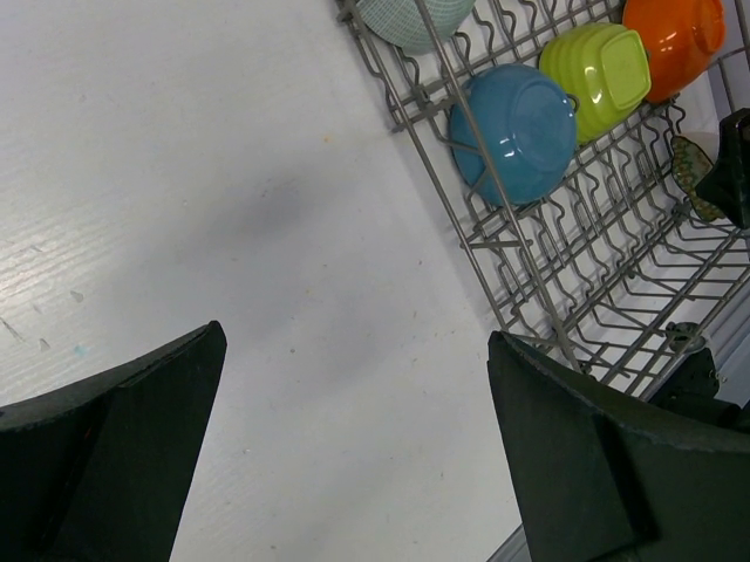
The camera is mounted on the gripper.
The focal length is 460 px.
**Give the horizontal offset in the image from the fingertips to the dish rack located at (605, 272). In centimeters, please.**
24.4 cm right.

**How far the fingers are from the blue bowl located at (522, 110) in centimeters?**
26.7 cm.

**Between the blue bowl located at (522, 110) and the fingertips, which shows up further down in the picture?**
The fingertips.

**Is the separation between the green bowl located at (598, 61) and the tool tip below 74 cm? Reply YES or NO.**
YES.

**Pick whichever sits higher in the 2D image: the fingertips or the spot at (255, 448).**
The fingertips.

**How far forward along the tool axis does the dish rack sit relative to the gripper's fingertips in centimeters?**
23.4 cm.

